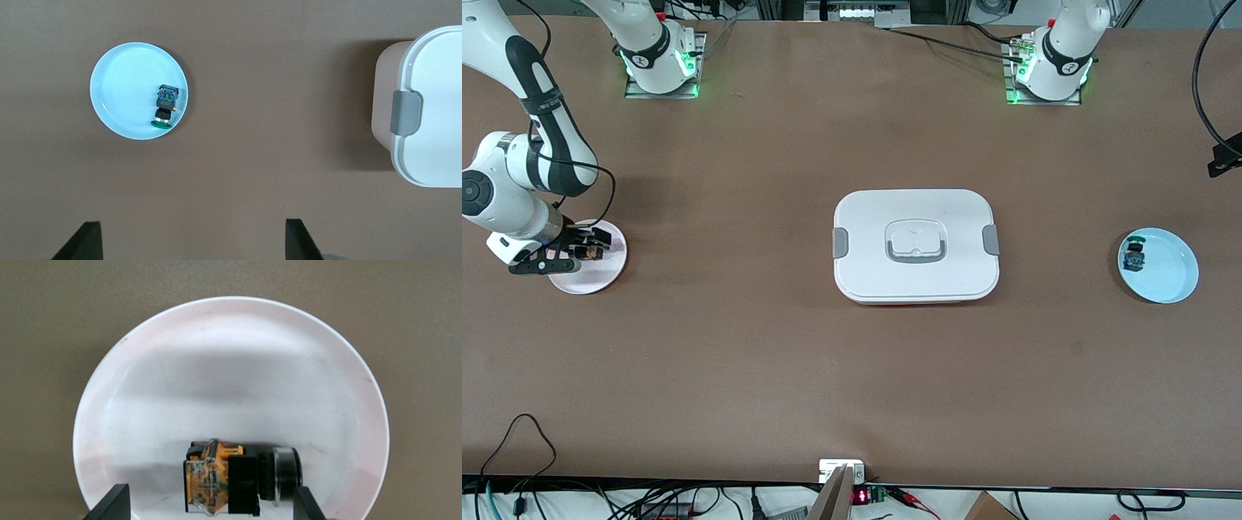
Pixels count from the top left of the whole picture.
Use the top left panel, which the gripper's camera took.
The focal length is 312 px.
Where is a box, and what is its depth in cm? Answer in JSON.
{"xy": [437, 115], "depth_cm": 44.1}
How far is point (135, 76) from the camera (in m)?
0.587
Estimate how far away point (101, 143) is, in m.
0.621
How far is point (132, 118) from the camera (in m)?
0.604
